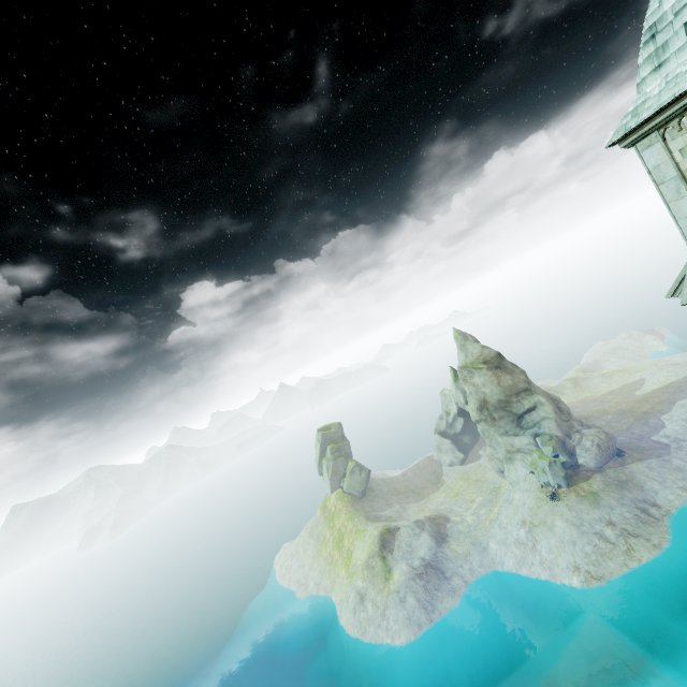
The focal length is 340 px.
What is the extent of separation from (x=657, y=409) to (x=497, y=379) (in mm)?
30881

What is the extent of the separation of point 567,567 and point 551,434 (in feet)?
66.4

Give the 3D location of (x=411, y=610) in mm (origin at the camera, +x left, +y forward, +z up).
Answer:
(-10040, 50594, -39289)

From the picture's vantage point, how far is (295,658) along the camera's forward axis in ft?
201

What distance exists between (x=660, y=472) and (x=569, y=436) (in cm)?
1215

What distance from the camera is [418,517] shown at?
2618 inches

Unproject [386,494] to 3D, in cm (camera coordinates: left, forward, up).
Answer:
(-997, 7875, -3458)

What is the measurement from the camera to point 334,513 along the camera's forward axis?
7575cm

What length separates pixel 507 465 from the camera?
60.6 metres

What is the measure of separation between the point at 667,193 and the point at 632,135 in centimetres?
236

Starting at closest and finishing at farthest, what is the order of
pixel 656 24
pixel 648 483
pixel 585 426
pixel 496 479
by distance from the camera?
pixel 656 24
pixel 648 483
pixel 585 426
pixel 496 479

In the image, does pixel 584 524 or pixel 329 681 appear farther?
pixel 329 681

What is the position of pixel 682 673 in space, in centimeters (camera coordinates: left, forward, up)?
(-3198, 3244, -3117)

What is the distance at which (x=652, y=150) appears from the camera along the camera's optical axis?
38.9ft

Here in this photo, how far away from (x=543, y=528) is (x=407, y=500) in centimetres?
3204

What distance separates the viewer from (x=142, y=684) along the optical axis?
77.4 m

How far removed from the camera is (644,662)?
36438 millimetres

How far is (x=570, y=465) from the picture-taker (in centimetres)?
5472

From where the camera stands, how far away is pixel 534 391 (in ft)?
210

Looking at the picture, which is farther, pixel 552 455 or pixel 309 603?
pixel 309 603

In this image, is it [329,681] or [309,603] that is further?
[309,603]

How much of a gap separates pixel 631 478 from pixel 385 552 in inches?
1583

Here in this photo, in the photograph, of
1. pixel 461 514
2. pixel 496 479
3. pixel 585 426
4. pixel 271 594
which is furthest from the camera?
pixel 271 594
